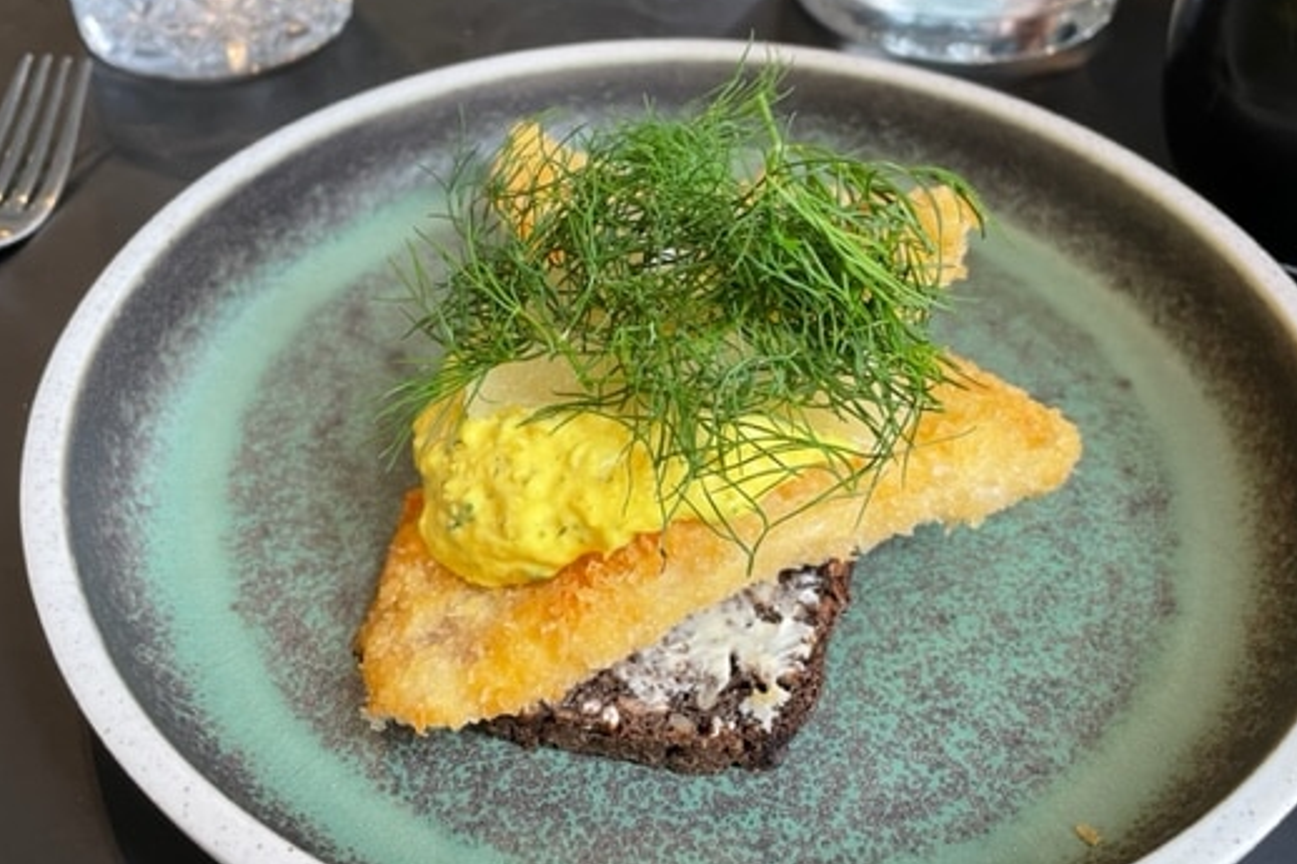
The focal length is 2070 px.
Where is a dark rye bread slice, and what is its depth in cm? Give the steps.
Location: (704, 684)
Opposite edges: (484, 732), (847, 604)
Size in pixels = √((847 − 484)² + (732 − 604)²) = 385 px
Real size ≈ 7.1 cm
Distance = focal length × real size ÷ size in pixels = 2070 × 7.1 ÷ 385 = 38.2 cm
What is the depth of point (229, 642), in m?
0.39
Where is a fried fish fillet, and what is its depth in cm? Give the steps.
Location: (682, 567)
Opposite edges: (366, 682), (1072, 426)
Size in pixels = √((1072 − 366)² + (682 − 426)²) = 751 px
Real size ≈ 13.9 cm
Distance = focal length × real size ÷ size in pixels = 2070 × 13.9 ÷ 751 = 38.3 cm
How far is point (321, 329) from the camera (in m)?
0.46
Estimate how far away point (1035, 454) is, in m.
0.41
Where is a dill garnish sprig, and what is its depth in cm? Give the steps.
Location: (702, 289)
Opposite edges: (416, 264), (932, 314)
Size in pixels = √((932 − 416)² + (314 − 264)²) = 518 px
Real size ≈ 10.0 cm
Distance = focal length × real size ÷ size in pixels = 2070 × 10.0 ÷ 518 = 40.0 cm
